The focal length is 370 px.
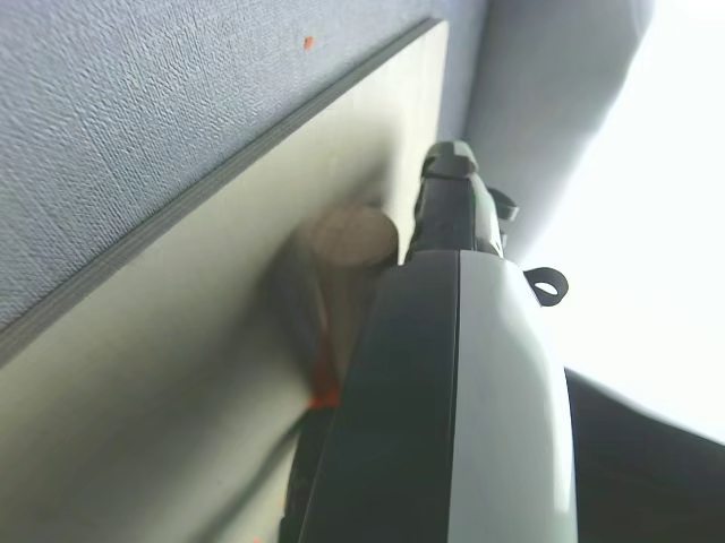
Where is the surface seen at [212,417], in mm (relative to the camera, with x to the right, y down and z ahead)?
(-54, 40, 115)

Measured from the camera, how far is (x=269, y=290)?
4.71 inches

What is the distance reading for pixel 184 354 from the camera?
0.309 feet

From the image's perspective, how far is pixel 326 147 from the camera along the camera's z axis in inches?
4.79

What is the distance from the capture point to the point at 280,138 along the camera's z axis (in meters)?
0.102

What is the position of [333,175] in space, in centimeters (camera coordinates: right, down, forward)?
(-1.9, -4.0, 13.1)

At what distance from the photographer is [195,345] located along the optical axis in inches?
3.82

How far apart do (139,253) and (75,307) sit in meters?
0.015

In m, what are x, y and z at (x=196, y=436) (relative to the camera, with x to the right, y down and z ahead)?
(-0.057, 0.044, 0.110)

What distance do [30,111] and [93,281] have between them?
1.14 inches

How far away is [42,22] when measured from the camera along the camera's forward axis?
5.0 cm

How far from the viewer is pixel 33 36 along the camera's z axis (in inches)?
1.97

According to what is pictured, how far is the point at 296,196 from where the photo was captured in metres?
0.115

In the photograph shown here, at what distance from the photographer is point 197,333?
9.6 centimetres
